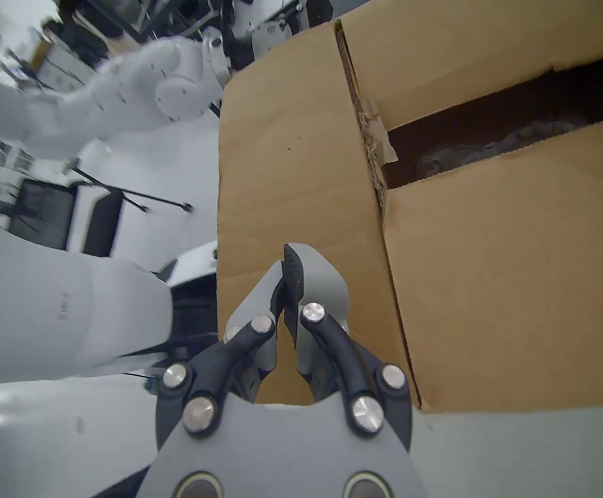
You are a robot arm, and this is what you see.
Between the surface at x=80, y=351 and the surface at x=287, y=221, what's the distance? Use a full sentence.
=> Measured in 3D, the distance from the surface at x=80, y=351 to the surface at x=287, y=221 is 0.402 metres.
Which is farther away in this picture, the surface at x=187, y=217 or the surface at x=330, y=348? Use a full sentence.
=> Given the surface at x=187, y=217 and the surface at x=330, y=348, the farther one from the lens is the surface at x=187, y=217.
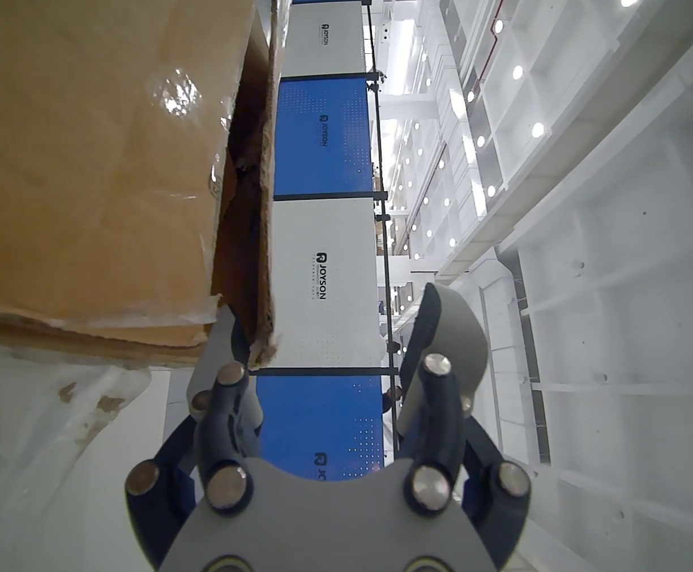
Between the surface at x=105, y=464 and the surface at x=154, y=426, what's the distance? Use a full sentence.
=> Measured in 3D, the distance from the surface at x=105, y=464 to the surface at x=154, y=426 is 0.066 metres.
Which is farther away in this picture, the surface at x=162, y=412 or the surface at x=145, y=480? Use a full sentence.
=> Given the surface at x=162, y=412 and the surface at x=145, y=480, the farther one from the lens is the surface at x=162, y=412.
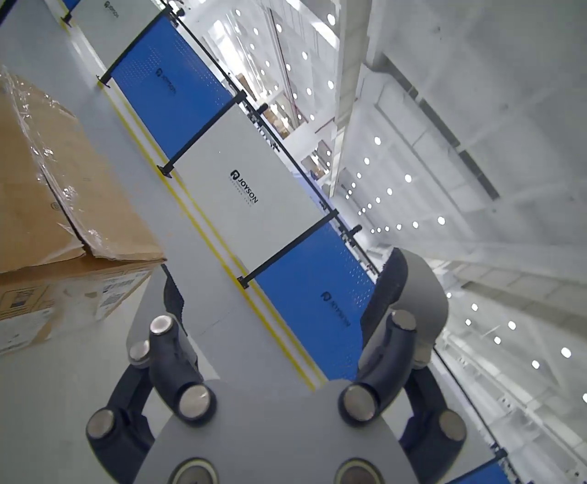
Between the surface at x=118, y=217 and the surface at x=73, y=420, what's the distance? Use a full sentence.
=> Measured in 3D, the distance from the surface at x=118, y=217 to the surface at x=73, y=420 is 0.248 metres.
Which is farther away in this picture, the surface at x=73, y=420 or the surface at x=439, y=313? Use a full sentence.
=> Given the surface at x=73, y=420 and the surface at x=439, y=313, the farther one from the lens is the surface at x=73, y=420.
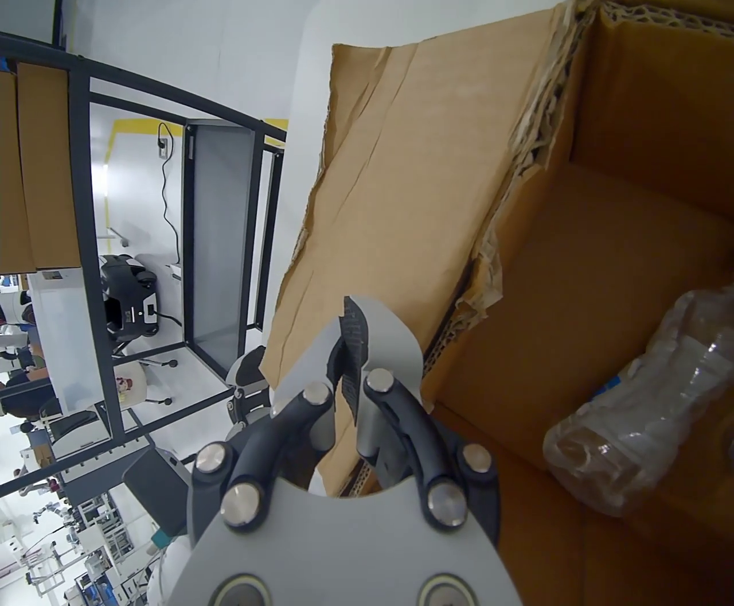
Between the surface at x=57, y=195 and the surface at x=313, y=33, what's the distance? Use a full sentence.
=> Measured in 3D, the distance from the surface at x=57, y=195 to the surface at x=313, y=33 is 0.459 metres.
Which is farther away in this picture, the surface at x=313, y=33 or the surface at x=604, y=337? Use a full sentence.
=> Given the surface at x=313, y=33 and the surface at x=604, y=337, the farther one from the lens is the surface at x=313, y=33.
